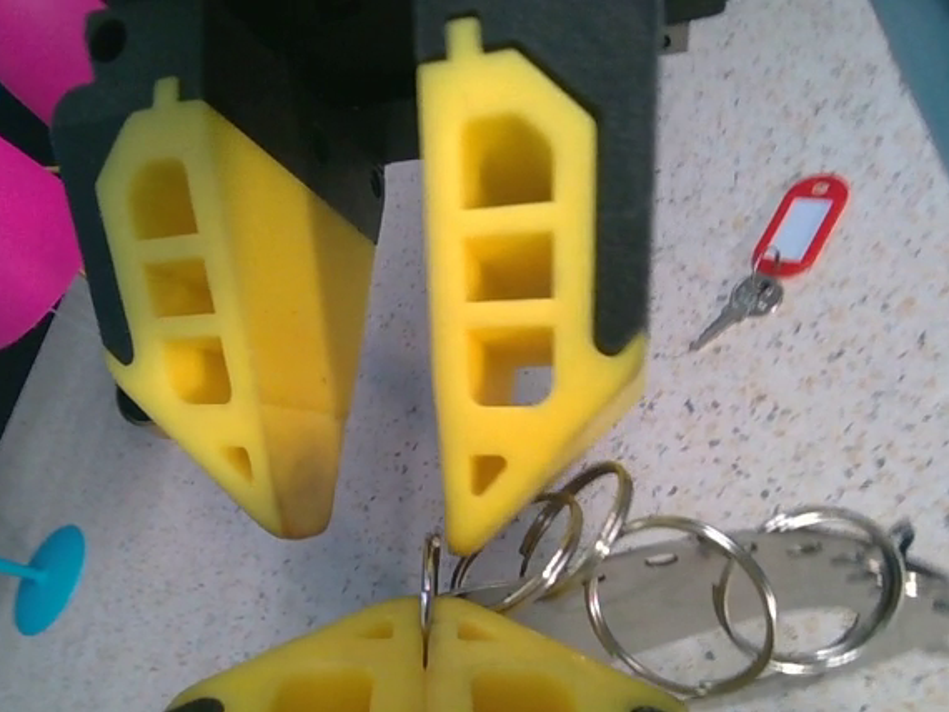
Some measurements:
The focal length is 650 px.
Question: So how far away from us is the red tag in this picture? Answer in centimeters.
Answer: 24.8 cm

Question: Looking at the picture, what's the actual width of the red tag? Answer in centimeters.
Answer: 2.3 cm

